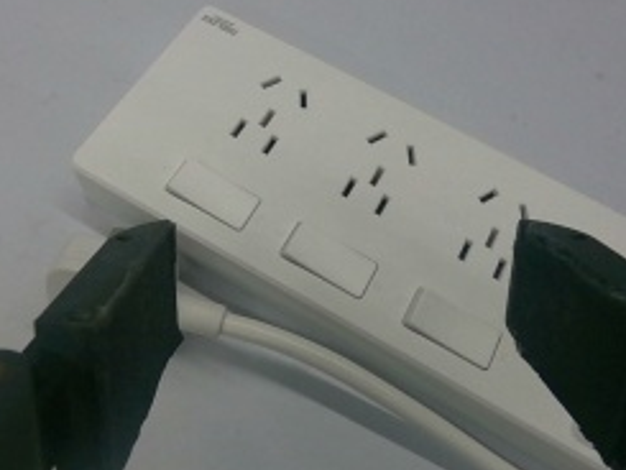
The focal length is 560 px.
(1) distance from camera to the spot at pixel 481,8?
[A] 26.0 centimeters
[B] 16.7 centimeters
Solution: [A] 26.0 centimeters
(2) From where this photo was taken, how far away is the spot at pixel 489,80?
[A] 46.2 centimeters
[B] 24.5 centimeters
[C] 13.0 centimeters
Solution: [B] 24.5 centimeters
(3) Give me the depth of the power strip at 366,218.
[A] 4.8 centimeters
[B] 2.5 centimeters
[C] 18.6 centimeters
[D] 9.5 centimeters
Solution: [C] 18.6 centimeters
(4) What depth would a depth sensor at the camera report for the spot at pixel 456,159?
[A] 11.9 centimeters
[B] 19.9 centimeters
[C] 7.1 centimeters
Solution: [B] 19.9 centimeters
